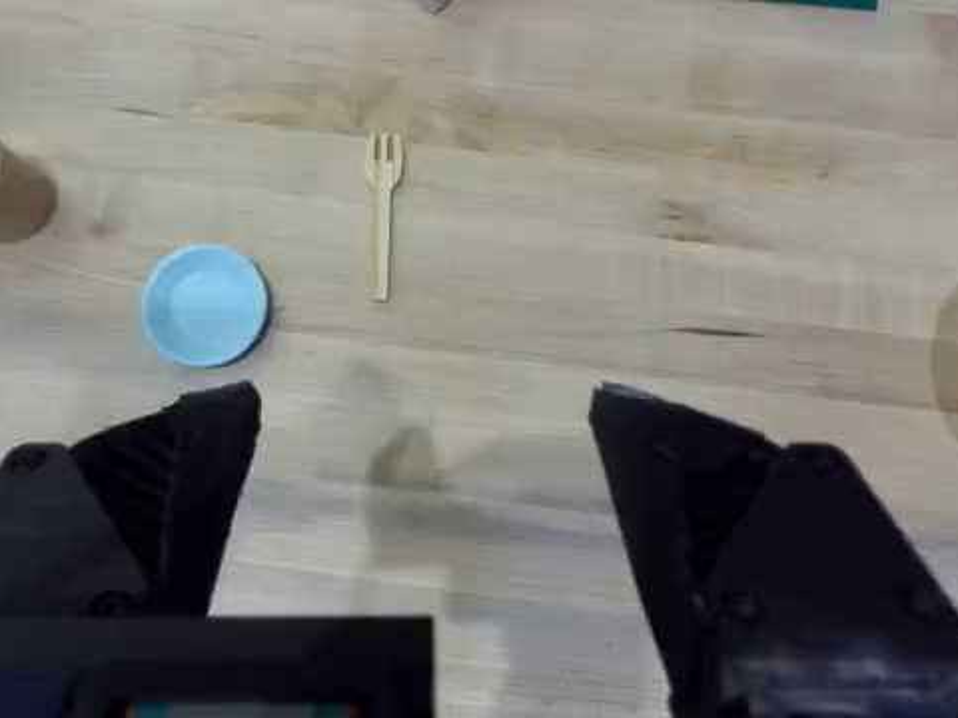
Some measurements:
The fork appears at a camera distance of 478 mm.
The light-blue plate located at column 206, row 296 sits 464 mm from the camera.
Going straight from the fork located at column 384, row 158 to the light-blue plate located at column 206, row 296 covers 145 mm.
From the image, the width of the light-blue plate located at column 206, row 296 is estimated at 79 mm.
